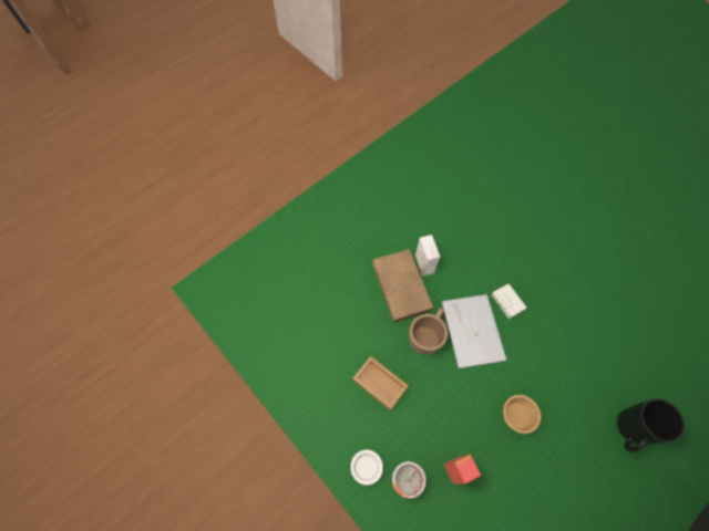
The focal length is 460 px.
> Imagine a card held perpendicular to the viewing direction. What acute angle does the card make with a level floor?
25 degrees
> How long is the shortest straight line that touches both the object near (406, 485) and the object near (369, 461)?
0.9 inches
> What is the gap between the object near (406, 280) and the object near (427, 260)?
0.5 inches
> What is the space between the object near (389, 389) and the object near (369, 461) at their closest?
3.6 inches
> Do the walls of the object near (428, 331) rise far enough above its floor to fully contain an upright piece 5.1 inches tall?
no
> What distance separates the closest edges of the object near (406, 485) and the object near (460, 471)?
2.0 inches
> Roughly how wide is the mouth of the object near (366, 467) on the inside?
2.1 inches
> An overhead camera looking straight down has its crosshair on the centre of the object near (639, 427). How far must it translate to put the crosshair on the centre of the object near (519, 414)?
9.5 inches
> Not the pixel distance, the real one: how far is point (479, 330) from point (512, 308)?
3.7 inches
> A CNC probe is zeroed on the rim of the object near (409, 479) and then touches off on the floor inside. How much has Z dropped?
1.6 inches
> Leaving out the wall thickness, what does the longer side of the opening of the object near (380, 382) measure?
3.5 inches
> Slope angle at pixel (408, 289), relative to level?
0 degrees
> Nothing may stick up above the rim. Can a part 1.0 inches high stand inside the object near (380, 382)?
no
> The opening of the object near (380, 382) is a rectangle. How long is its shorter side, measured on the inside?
1.9 inches
